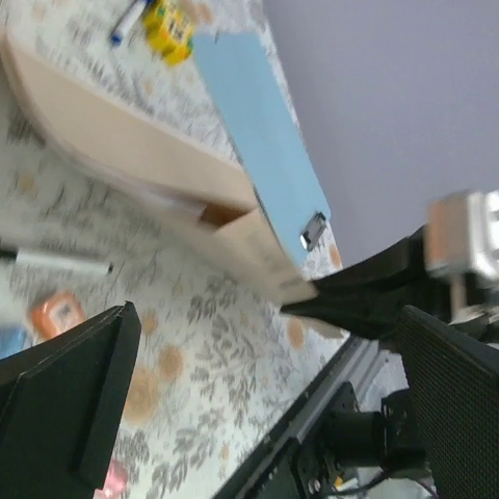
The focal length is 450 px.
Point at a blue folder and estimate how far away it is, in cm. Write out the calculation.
Location: (231, 54)
Opposite edges: (221, 35), (303, 231)
Apparent size = √((303 − 221)² + (231 − 35)²) = 212 px
Real size ≈ 28.3 cm
Distance from the camera = focal length × real size ÷ apparent size = 450 × 28.3 ÷ 212 = 60.1 cm
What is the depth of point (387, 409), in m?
0.50
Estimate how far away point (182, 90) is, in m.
0.47
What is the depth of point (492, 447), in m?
0.08
